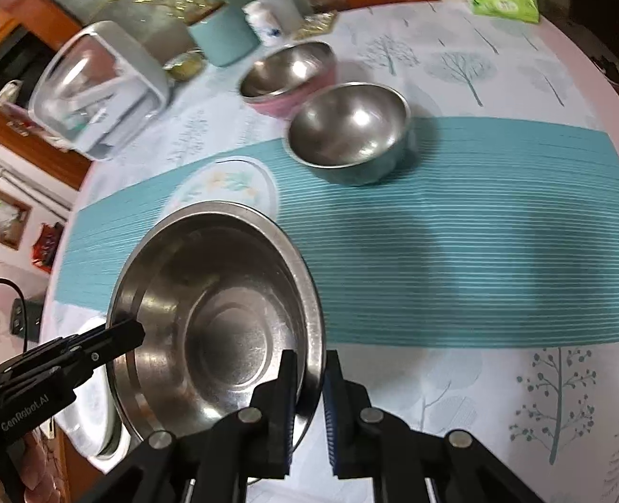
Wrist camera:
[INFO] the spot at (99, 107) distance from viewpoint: 0.440 m
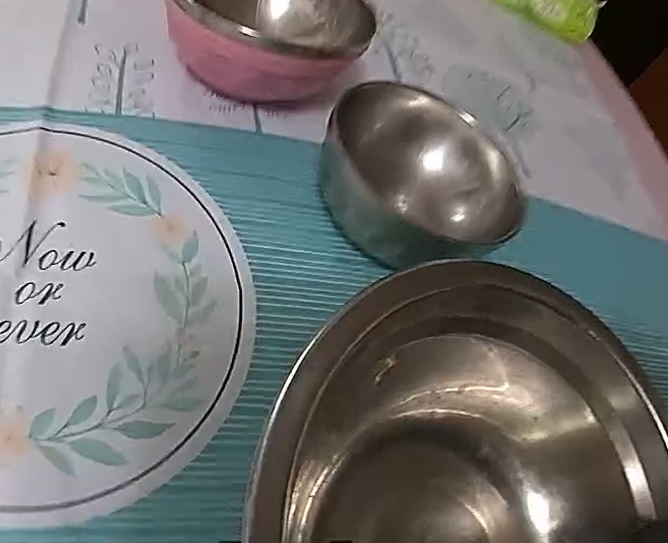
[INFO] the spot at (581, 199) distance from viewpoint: 0.465 m
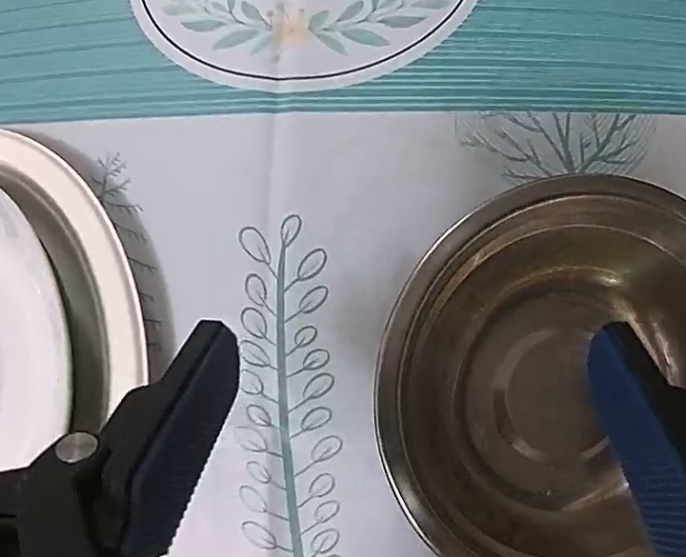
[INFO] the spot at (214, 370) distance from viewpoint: 0.111 m
